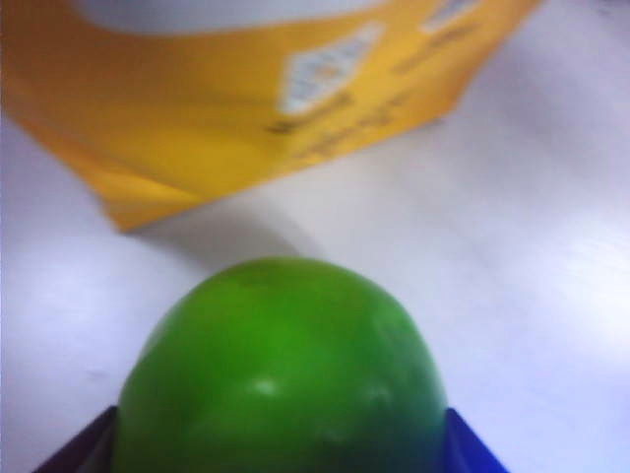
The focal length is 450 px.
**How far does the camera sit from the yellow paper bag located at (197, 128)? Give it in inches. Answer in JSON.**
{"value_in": 3.4}

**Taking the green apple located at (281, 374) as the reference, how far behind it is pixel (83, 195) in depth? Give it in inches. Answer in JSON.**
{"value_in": 2.9}

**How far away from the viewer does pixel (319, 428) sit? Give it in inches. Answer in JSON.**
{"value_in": 3.1}

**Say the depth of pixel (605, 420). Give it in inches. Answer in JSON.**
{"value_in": 7.3}

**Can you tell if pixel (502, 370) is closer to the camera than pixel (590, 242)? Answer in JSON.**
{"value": true}

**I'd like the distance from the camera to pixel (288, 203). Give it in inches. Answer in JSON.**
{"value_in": 6.8}

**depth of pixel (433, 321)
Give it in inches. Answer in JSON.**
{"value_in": 6.9}

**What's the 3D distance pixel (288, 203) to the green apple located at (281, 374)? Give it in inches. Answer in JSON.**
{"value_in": 3.9}

